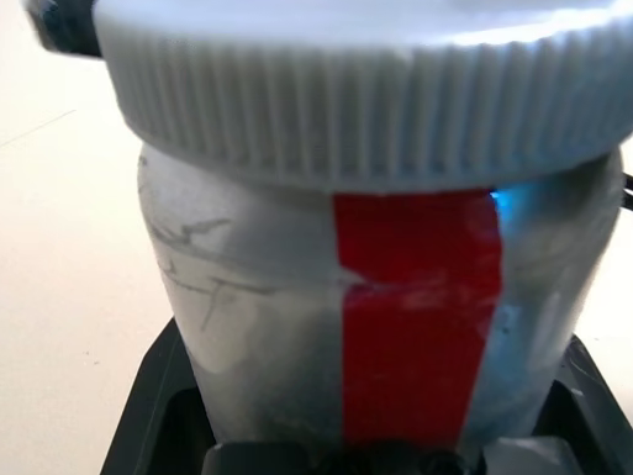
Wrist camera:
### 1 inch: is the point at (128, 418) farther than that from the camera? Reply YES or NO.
YES

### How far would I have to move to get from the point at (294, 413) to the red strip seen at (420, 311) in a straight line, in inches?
~1 inch

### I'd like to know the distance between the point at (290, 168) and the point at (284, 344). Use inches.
~1 inch

